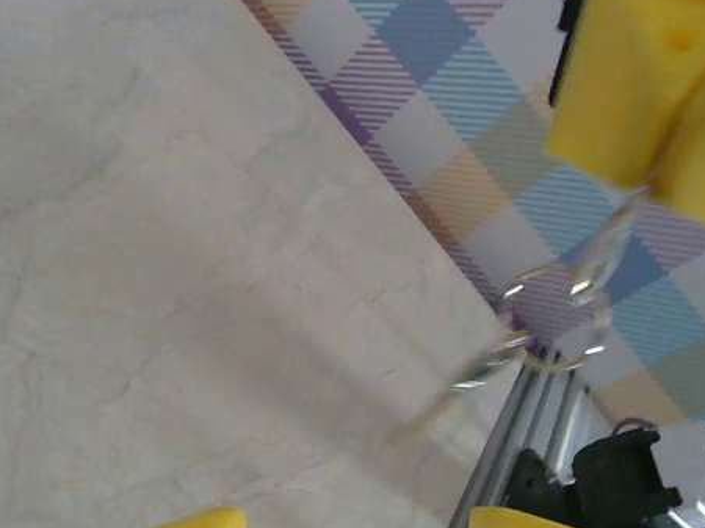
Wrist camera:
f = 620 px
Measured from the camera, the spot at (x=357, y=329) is 0.539 m away.
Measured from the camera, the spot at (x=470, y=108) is 0.743 m away.
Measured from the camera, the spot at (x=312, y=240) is 0.571 m away.
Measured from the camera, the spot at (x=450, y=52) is 0.732 m away.
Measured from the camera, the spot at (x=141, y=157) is 0.482 m away.
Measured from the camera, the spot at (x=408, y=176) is 0.805 m away.
